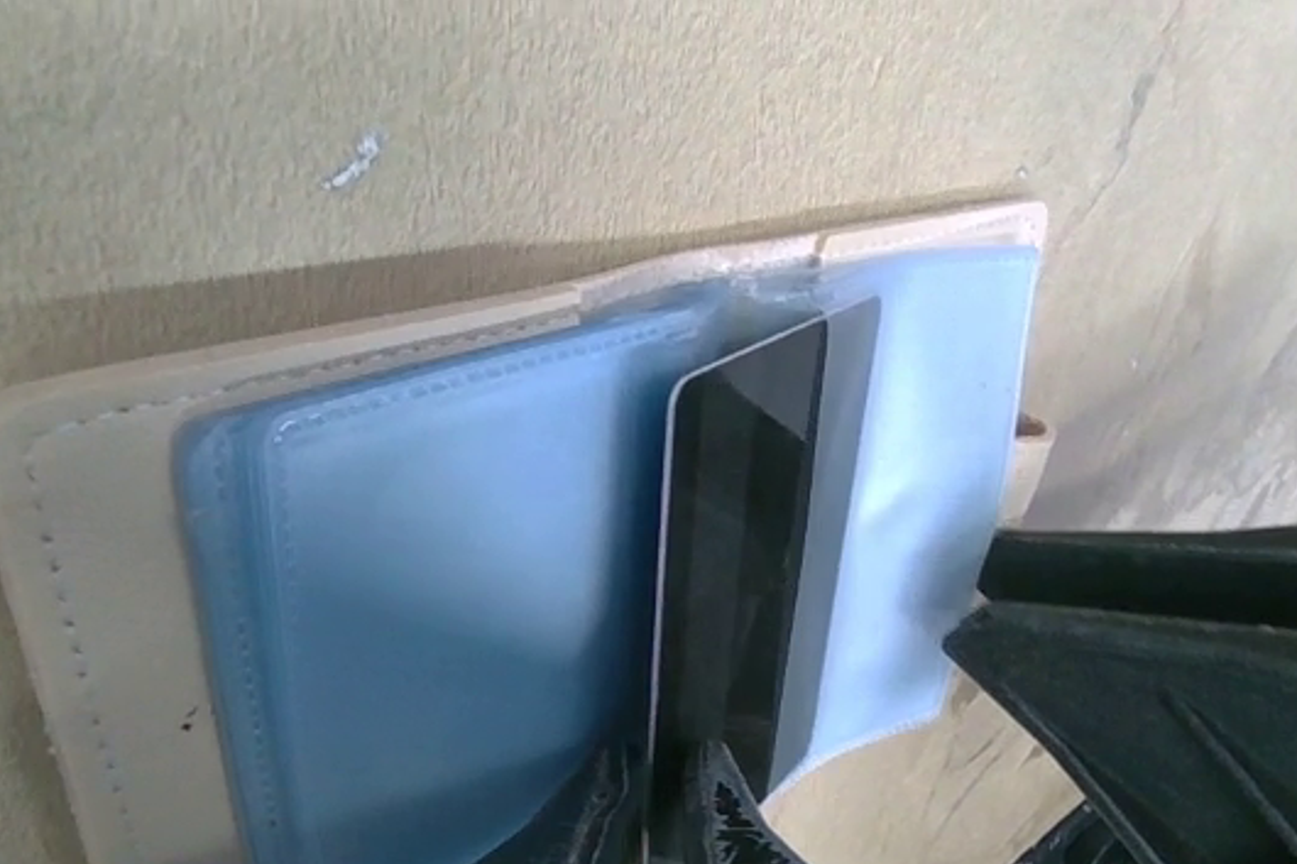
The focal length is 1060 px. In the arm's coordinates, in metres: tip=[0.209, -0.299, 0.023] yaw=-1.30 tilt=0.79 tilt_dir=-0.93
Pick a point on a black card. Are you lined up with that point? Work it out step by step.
Black card: at (745, 554)
Spot straight below the gripper: (663, 765)
Error right in the image ≈ 0.017 m
Error up in the image ≈ 0.027 m
Image right, in the arm's axes = (cos(yaw), sin(yaw)) = (cos(-1.30), sin(-1.30)) = (0.267, -0.964)
Image up, in the arm's axes = (-sin(yaw), cos(yaw)) = (0.964, 0.267)
Move = error right * image right + error up * image up = 0.017 * (0.267, -0.964) + 0.027 * (0.964, 0.267) = (0.031, -0.009) m
Goal = tip + move = (0.209, -0.299) + (0.031, -0.009) = (0.240, -0.308) m
Length of the move = sqrt(0.031^2 + (-0.009)^2) = 0.032 m
Lined up (within 0.02 m)? 0.032 >= 0.02, so no
